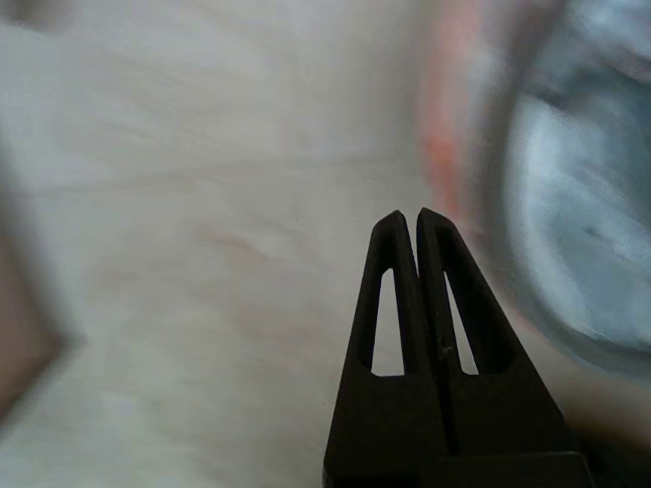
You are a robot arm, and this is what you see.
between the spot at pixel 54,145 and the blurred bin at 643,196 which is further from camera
The spot at pixel 54,145 is farther.

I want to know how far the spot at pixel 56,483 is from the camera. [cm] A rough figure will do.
I'd estimate 70cm.

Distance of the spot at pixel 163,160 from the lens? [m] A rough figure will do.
0.53m.

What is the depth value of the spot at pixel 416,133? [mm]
513mm from the camera.

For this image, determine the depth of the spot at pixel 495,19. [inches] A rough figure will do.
It's roughly 8in from the lens.

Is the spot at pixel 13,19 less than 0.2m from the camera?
No.

